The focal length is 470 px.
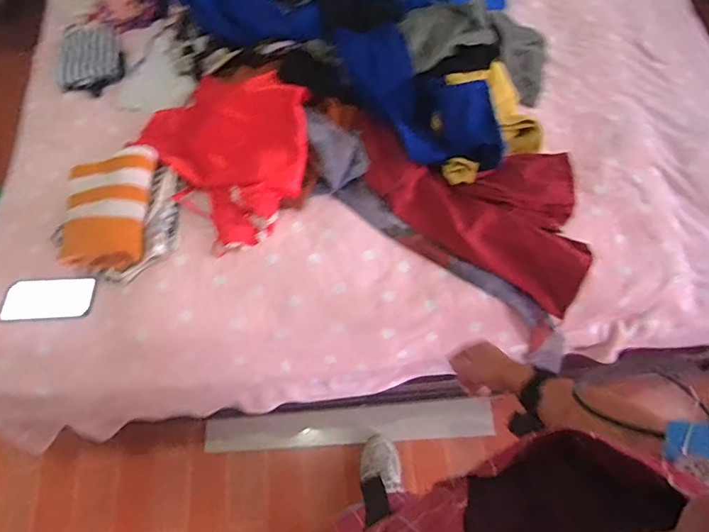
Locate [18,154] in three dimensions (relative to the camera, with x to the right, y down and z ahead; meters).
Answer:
(-0.760, -0.253, 1.065)

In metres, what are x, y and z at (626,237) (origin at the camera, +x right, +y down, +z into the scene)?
(0.556, -0.059, 0.961)

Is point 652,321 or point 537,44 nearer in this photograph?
point 652,321

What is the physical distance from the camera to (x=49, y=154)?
3.486 feet

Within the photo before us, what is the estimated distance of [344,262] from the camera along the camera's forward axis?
0.931 meters

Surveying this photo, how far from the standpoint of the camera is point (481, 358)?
0.712 meters

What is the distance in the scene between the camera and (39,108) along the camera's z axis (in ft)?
3.671

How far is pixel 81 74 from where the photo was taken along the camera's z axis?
3.744 ft

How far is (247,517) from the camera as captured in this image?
1.235 m

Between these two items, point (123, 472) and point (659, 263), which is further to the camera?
point (123, 472)

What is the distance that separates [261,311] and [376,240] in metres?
0.264

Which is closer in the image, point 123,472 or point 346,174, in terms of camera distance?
point 346,174

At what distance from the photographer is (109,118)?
1.096 meters

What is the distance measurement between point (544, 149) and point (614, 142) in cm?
17.3

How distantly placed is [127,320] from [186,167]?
32.8cm

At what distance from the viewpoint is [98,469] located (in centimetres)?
130.0

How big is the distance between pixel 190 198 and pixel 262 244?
0.180 meters

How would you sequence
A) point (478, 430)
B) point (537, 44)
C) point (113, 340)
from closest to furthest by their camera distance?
point (113, 340), point (537, 44), point (478, 430)

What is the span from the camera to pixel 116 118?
1.095m

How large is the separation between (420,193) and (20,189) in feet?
2.827

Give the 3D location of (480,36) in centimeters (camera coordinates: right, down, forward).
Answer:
(25.7, -46.8, 95.9)

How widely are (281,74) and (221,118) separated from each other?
15.8 centimetres

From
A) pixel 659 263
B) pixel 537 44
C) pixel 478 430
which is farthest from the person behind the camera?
pixel 478 430
